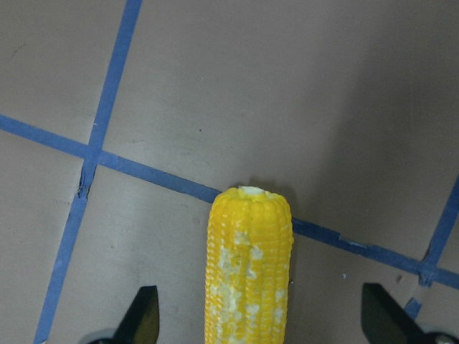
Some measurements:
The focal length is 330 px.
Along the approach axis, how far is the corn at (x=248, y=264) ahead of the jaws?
2.2 centimeters.

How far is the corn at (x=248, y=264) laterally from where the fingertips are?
0.3 centimeters left.

